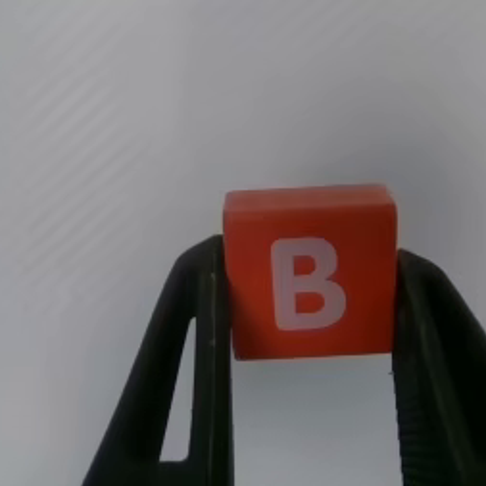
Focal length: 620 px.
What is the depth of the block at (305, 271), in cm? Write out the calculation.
Real size ≈ 2.9 cm
Endpoints: (228, 276), (395, 267)
Apparent size = sqrt((395 - 228)^2 + (276 - 267)^2) = 167 px
Distance = focal length * real size / apparent size = 620 * 2.9 / 167 = 10.8 cm
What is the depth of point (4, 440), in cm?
24.2
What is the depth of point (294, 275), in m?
0.110
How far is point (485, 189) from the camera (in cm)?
21.7
